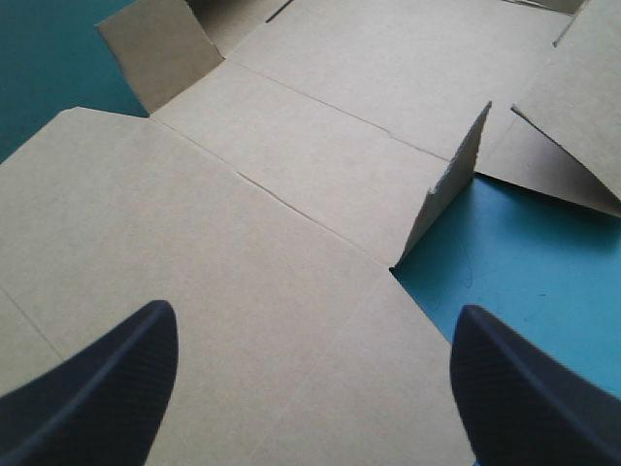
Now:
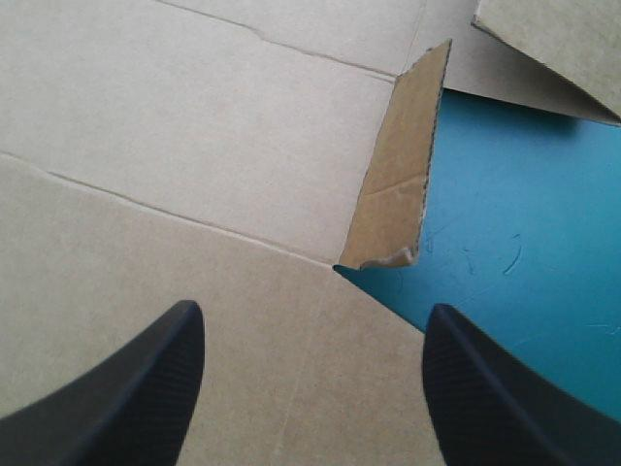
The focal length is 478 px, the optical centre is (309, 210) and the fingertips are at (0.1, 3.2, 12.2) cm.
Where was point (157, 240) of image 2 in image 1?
[281, 223]
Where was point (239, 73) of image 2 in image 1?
[369, 150]
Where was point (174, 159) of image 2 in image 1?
[311, 183]
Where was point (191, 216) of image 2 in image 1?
[307, 215]
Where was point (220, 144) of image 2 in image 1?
[343, 182]
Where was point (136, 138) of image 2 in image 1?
[294, 167]
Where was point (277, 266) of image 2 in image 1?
[351, 257]
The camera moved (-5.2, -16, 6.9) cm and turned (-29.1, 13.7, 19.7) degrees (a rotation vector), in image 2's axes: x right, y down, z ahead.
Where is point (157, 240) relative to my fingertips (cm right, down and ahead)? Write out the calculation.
Same point in image 1: (281, 223)
Lens distortion: small
Without the rotation = (281, 223) rotated by (29.1, -13.7, -19.7) degrees = (111, -7)
Disparity in y = -7 - 240 = -247 px
Pixels from centre = -7 - 210 = -217 px
Depth = (focal length * move down - pixels from centre * move ahead) / disparity = (478 * (-16) - (-217) * 6.9) / (-247) = (-7648 - (-1497.3)) / (-247) = -6150.7 / (-247) = 24.9 cm
Right of the camera = (x - centre x) * depth / focal length = (157 - 309) * 24.9 / 478 = -7.9 cm
Down from the camera = (y - centre y) * depth / focal length = (240 - 210) * 24.9 / 478 = 1.6 cm
From the fingertips = (right, down, depth) - fingertips = (-7.9, 1.6, 24.9) - (0.1, 3.2, 12.2) = (-8.0, -1.6, 12.7) cm
If I closed now, would that point be between the fingertips? no
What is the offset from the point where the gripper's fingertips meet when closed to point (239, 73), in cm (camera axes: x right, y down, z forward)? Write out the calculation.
Same point in image 1: (369, 150)
Lens distortion: small
Without the rotation = (369, 150) rotated by (29.1, -13.7, -19.7) degrees = (175, -138)
Disparity in y = -138 - 73 = -211 px
Pixels from centre = -138 - 210 = -348 px
Depth = (focal length * move down - pixels from centre * move ahead) / disparity = (478 * (-16) - (-348) * 6.9) / (-211) = (-7648 - (-2401.2)) / (-211) = -5246.8 / (-211) = 24.9 cm
Right of the camera = (x - centre x) * depth / focal length = (239 - 309) * 24.9 / 478 = -3.6 cm
Down from the camera = (y - centre y) * depth / focal length = (73 - 210) * 24.9 / 478 = -7.1 cm
From the fingertips = (right, down, depth) - fingertips = (-3.6, -7.1, 24.9) - (0.1, 3.2, 12.2) = (-3.7, -10.3, 12.7) cm
If I closed now, would that point be between the fingertips? no
